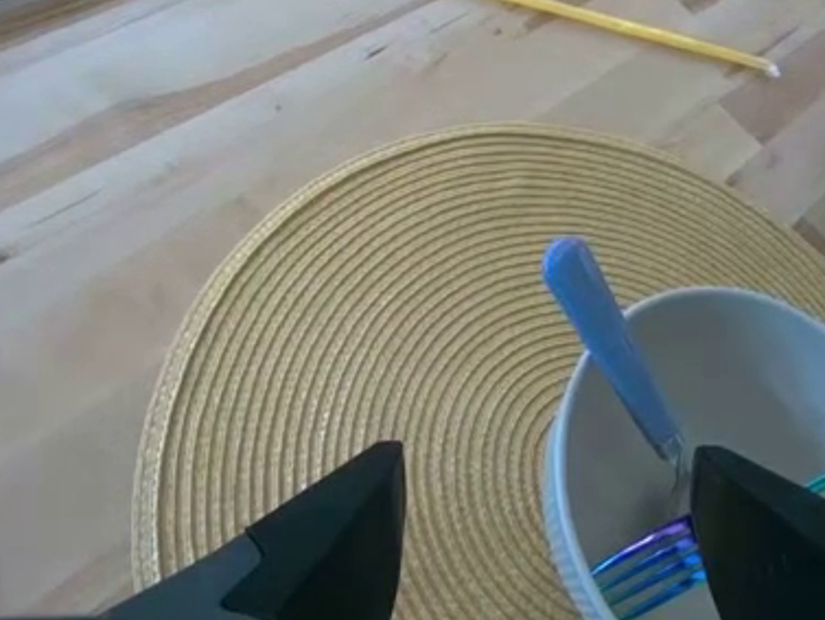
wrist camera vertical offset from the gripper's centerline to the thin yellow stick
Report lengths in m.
A correction of 0.097 m up.
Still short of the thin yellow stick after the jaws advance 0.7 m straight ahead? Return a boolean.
False
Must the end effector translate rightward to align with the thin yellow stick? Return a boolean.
True
